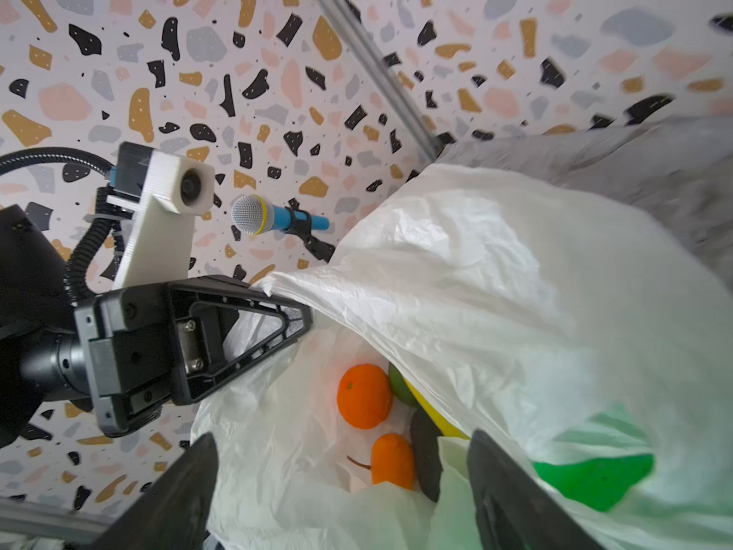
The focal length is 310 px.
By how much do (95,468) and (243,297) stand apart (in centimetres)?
68.9

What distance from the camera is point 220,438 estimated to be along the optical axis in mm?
195

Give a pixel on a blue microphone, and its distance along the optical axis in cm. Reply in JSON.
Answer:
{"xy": [261, 221], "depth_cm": 39.6}

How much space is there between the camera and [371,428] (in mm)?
367

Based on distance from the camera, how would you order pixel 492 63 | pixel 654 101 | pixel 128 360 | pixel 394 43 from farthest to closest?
pixel 394 43, pixel 492 63, pixel 654 101, pixel 128 360

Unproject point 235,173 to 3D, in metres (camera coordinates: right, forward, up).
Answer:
(-0.250, 0.562, 0.181)

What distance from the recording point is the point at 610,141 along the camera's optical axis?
1.364 feet

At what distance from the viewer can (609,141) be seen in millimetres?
417

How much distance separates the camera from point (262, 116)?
1.829 feet

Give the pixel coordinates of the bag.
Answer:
(504,294)

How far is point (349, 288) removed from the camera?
0.551ft

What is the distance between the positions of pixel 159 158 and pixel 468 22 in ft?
1.55

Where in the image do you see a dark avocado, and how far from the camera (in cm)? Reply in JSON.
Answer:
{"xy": [426, 452], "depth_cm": 30.6}

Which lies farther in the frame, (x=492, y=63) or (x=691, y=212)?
(x=492, y=63)

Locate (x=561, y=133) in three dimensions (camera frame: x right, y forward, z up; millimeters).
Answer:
(302, 503, 208)

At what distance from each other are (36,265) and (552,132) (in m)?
0.64

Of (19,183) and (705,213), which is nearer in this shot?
(705,213)

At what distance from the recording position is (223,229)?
22.73 inches

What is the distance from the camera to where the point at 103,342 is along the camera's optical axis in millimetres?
138

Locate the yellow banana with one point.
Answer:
[433, 411]

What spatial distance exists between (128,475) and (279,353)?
689 millimetres
